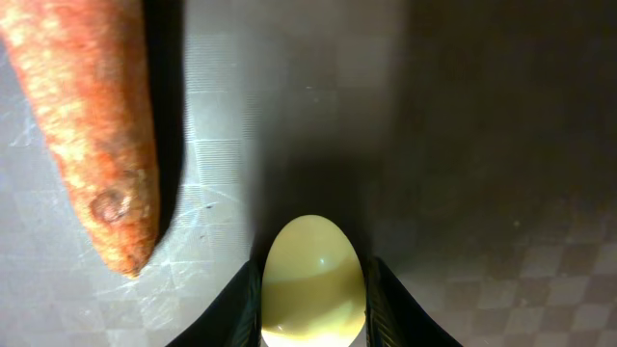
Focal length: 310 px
Is the spot at pixel (284, 329) less than 10cm away from where the picture was taken? Format: JSON
=> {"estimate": true}
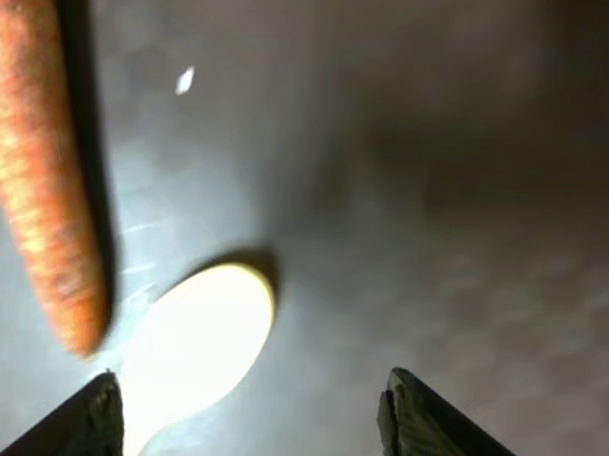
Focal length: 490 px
Is the spot at pixel (45, 99) less than 18cm away from where the picture was taken? Format: JSON
=> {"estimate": true}
